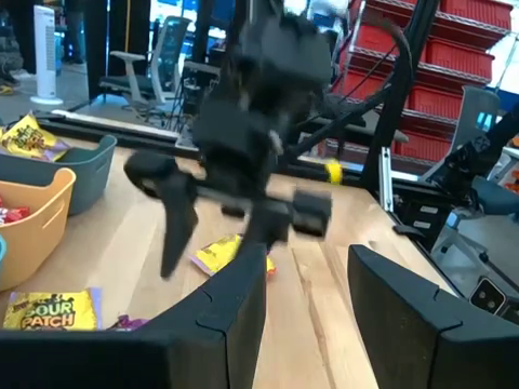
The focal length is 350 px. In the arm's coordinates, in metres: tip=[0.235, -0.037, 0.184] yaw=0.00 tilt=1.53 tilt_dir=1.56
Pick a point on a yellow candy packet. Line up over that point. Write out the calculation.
Yellow candy packet: at (47, 309)
Where the gripper would land: below the image
Offset right in the image ≈ -0.176 m
Offset up in the image ≈ 0.142 m
Image right, in the arm's axes = (cos(yaw), sin(yaw)) = (cos(0.00), sin(0.00)) = (1.000, 0.000)
Image up, in the arm's axes = (-sin(yaw), cos(yaw)) = (0.000, 1.000)
Move = offset right × image right + offset up × image up = -0.176 × (1.000, 0.000) + 0.142 × (0.000, 1.000) = (-0.176, 0.142) m
Target = tip + move = (0.235, -0.037) + (-0.176, 0.142) = (0.059, 0.105) m
Length of the move = √((-0.176)² + 0.142²) = 0.226 m
Lined up already (within 0.02 m)? 0.226 ≥ 0.02, so no
